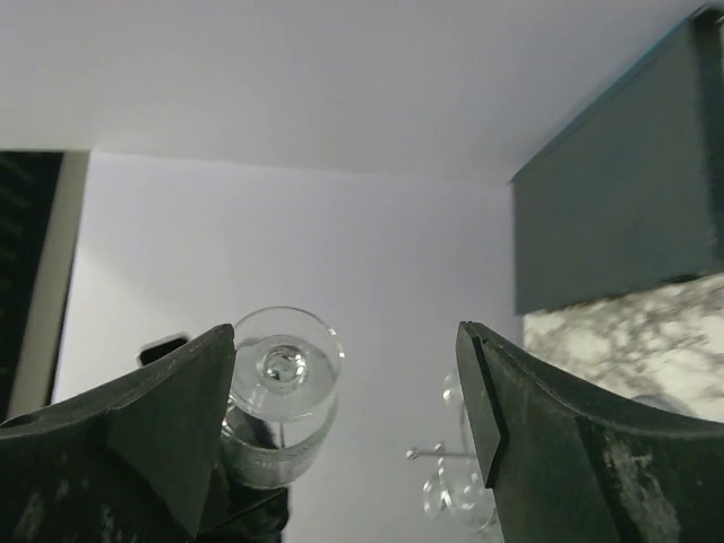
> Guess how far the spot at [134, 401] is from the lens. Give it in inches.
3.3in from the camera.
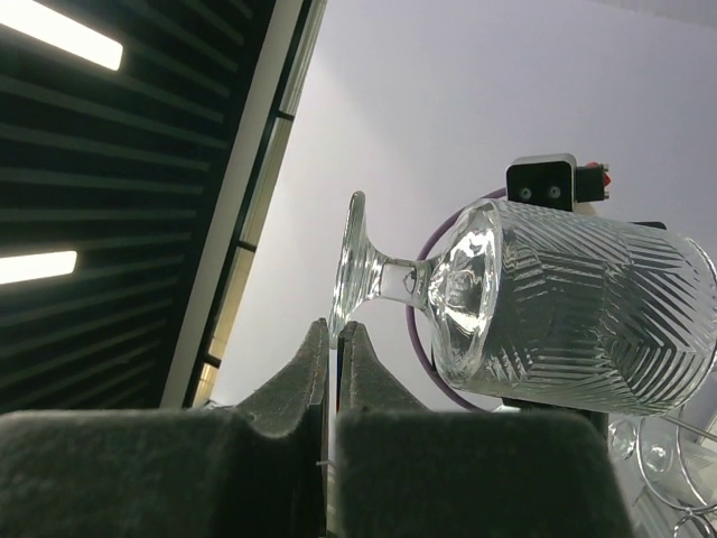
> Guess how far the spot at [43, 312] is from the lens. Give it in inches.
83.6in from the camera.
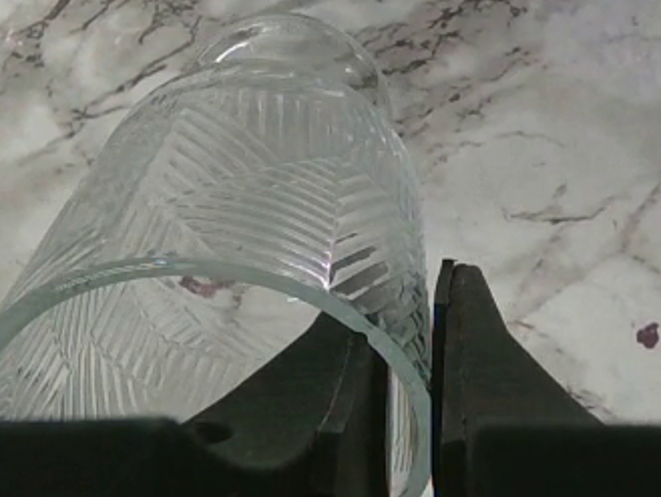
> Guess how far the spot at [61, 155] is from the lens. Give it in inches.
9.8in from the camera.
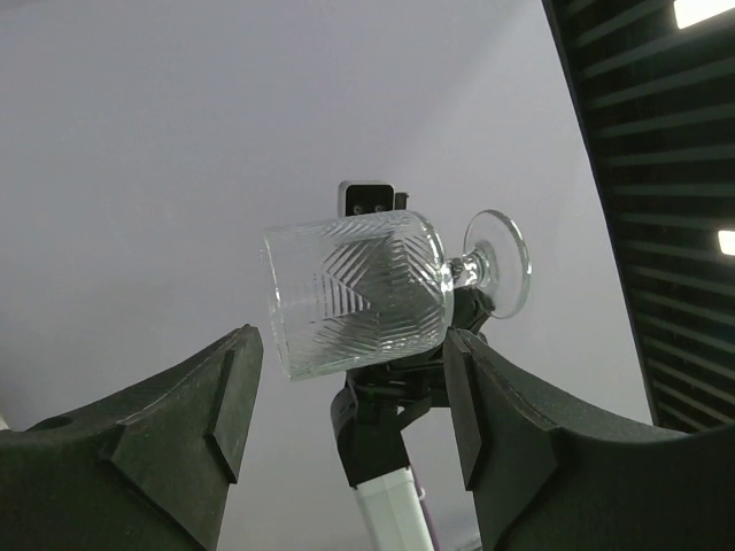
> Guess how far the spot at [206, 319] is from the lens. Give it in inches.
26.6in from the camera.
